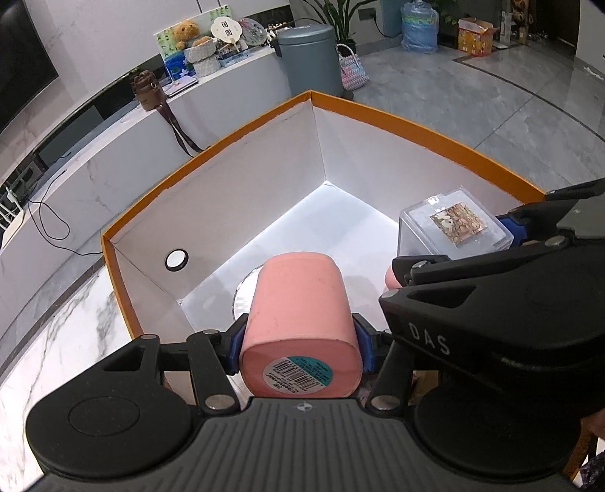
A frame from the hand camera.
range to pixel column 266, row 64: 108cm
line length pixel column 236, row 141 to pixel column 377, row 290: 17cm
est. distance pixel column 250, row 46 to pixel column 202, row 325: 137cm
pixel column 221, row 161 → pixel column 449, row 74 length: 176cm
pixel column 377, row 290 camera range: 23cm
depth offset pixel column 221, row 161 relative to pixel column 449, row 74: -109cm
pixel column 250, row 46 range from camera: 109cm
